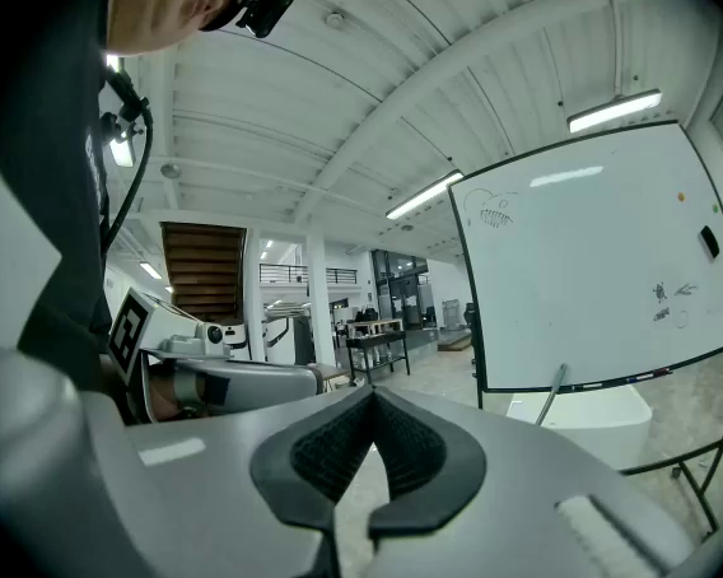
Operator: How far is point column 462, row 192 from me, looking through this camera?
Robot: I'd estimate 27.6 inches.
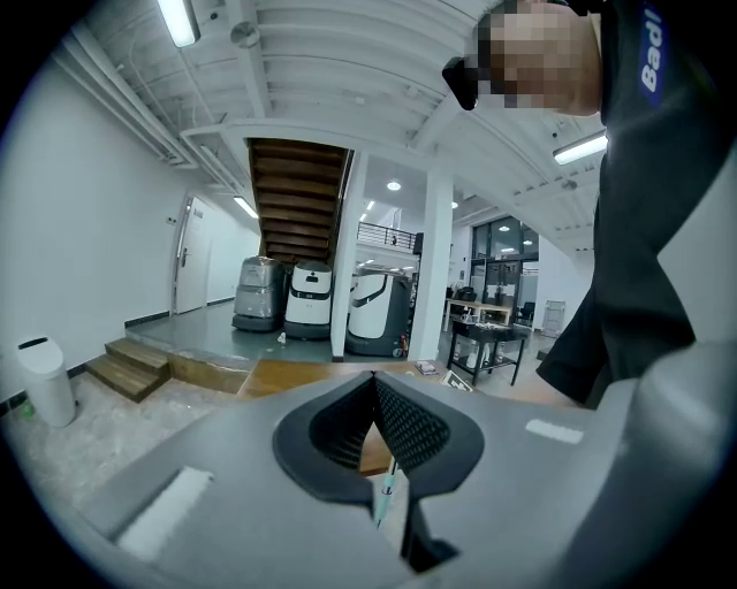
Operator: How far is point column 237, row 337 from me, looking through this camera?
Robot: I'd estimate 72.7 inches.
